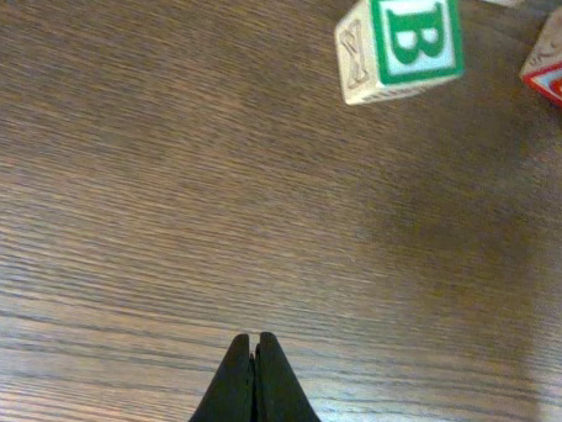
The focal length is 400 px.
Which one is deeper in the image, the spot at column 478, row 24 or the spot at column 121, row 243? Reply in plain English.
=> Of the spot at column 121, row 243 and the spot at column 478, row 24, the more remote from the camera is the spot at column 478, row 24.
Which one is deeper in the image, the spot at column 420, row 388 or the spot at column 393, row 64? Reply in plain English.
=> Of the spot at column 393, row 64 and the spot at column 420, row 388, the more remote from the camera is the spot at column 420, row 388.
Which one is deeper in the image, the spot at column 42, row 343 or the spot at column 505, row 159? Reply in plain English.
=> Of the spot at column 505, row 159 and the spot at column 42, row 343, the more remote from the camera is the spot at column 505, row 159.
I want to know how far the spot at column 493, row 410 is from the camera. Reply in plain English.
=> The distance between the lens and the spot at column 493, row 410 is 18.0 cm.
